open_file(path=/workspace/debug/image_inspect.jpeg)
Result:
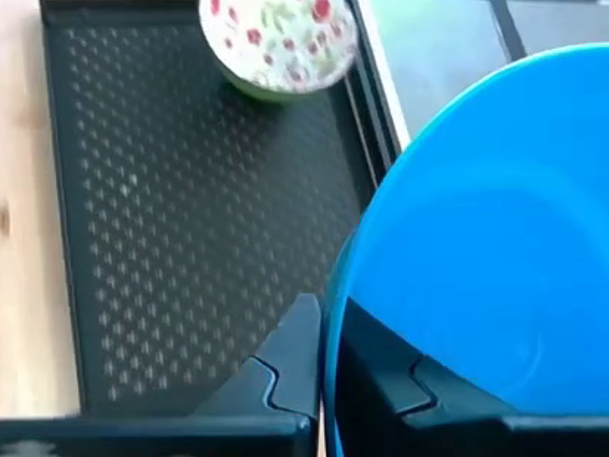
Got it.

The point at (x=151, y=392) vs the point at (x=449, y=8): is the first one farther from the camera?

no

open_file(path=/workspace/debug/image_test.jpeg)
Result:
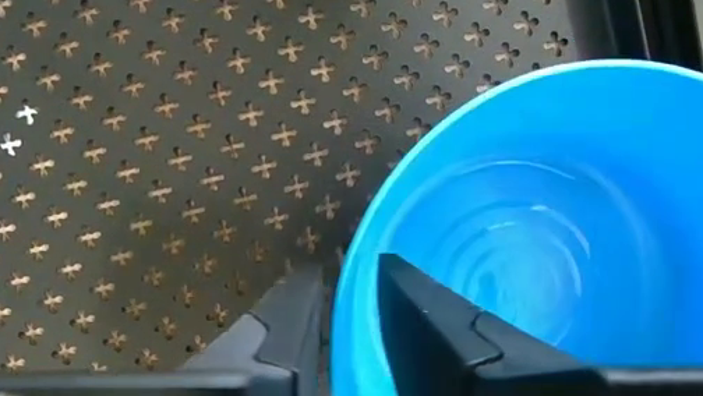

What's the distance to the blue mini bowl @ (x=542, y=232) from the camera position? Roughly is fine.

The z-distance from the camera to the blue mini bowl @ (x=542, y=232) is 14 cm.

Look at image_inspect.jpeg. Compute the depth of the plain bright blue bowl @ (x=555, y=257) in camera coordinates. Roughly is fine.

The plain bright blue bowl @ (x=555, y=257) appears at a camera distance of 14 cm.

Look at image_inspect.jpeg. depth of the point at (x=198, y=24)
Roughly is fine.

The depth of the point at (x=198, y=24) is 40 cm.

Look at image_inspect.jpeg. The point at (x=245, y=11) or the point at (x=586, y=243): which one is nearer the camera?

Between the point at (x=586, y=243) and the point at (x=245, y=11), the nearer to the camera turns out to be the point at (x=586, y=243).

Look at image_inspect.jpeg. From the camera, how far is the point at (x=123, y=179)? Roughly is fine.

The point at (x=123, y=179) sits 34 cm from the camera.

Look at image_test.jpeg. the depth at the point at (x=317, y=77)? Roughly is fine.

The point at (x=317, y=77) has a depth from the camera of 13 cm.

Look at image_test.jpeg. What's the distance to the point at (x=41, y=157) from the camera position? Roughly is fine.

Along the camera's viewing axis, the point at (x=41, y=157) is 13 cm out.

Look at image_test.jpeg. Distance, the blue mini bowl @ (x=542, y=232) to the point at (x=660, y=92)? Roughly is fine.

From the blue mini bowl @ (x=542, y=232) to the point at (x=660, y=92) it is 5 cm.

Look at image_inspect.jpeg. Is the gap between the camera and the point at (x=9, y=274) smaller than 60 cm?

yes

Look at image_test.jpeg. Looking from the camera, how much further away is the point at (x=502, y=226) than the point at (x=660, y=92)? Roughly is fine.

Taking the point at (x=660, y=92) as the reference, the point at (x=502, y=226) is farther away by 4 cm.

